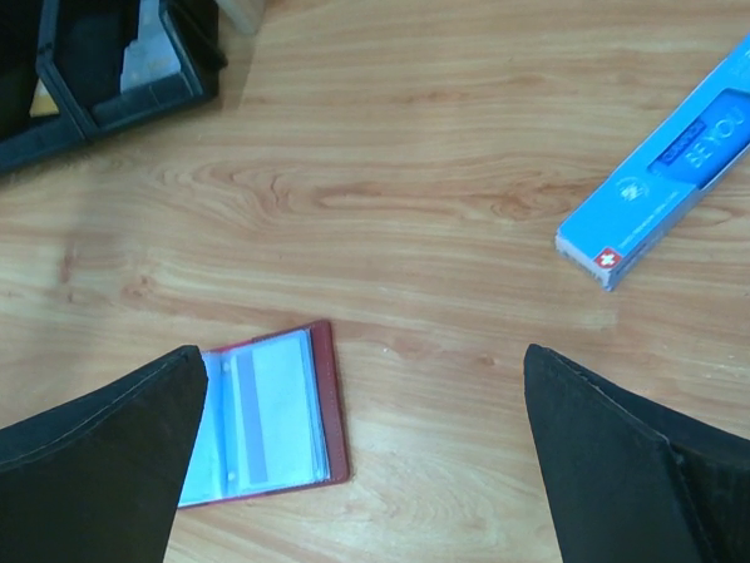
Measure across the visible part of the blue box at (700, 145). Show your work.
Actual span ≈ 4.2 cm
Endpoints: (670, 115), (727, 171)
Apparent span = √((727 - 670)² + (171 - 115)²) = 80 px
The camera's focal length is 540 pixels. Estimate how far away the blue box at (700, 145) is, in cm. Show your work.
Depth = focal length × actual span / apparent span = 540 × 4.2 / 80 = 28.4 cm
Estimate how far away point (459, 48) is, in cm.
38.5
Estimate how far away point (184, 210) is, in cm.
43.4
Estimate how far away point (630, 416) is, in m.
0.093
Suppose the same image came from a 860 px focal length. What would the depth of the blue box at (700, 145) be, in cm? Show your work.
Depth = focal length × actual span / apparent span = 860 × 4.2 / 80 = 45.1 cm
